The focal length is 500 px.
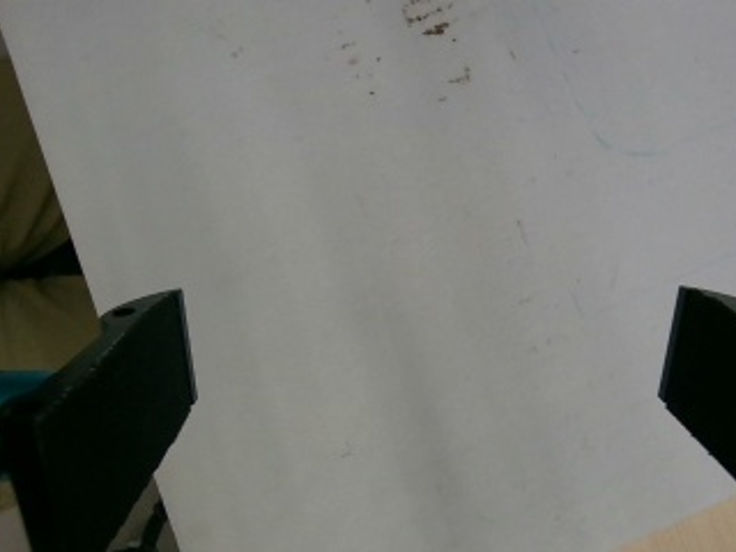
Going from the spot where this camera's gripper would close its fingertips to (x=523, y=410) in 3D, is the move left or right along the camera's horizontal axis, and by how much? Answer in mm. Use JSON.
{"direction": "right", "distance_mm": 76}

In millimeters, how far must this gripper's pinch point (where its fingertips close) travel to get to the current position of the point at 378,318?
167

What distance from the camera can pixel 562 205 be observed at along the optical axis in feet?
0.94

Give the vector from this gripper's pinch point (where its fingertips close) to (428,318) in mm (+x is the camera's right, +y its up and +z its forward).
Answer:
(24, -17, 167)

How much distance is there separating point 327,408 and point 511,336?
11.0 centimetres

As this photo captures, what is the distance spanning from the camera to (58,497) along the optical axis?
6.1cm

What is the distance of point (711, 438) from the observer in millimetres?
86

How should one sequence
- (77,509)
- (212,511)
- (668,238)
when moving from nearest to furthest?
(77,509)
(212,511)
(668,238)

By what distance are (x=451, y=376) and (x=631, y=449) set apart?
108 millimetres

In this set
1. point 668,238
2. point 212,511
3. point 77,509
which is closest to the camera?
point 77,509

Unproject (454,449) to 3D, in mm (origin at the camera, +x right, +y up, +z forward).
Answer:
(47, -95, 273)

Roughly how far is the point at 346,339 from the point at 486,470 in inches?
4.13

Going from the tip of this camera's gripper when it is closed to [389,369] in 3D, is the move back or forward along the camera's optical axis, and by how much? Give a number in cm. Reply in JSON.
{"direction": "forward", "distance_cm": 16.4}

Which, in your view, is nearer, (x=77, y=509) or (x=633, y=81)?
(x=77, y=509)

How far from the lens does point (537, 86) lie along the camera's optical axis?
29.5 centimetres

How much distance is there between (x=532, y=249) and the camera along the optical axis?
0.28 m

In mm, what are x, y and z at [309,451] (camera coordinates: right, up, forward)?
(-32, -95, 271)

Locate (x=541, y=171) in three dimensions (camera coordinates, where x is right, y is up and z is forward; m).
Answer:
(0.101, 0.061, 0.290)

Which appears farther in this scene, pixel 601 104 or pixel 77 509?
pixel 601 104

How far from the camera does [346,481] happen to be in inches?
10.62

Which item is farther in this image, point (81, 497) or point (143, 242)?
point (143, 242)

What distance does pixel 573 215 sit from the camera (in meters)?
0.29

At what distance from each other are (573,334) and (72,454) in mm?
266

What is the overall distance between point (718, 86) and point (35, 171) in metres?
0.52

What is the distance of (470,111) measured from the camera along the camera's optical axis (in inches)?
11.49

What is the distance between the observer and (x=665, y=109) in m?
0.30
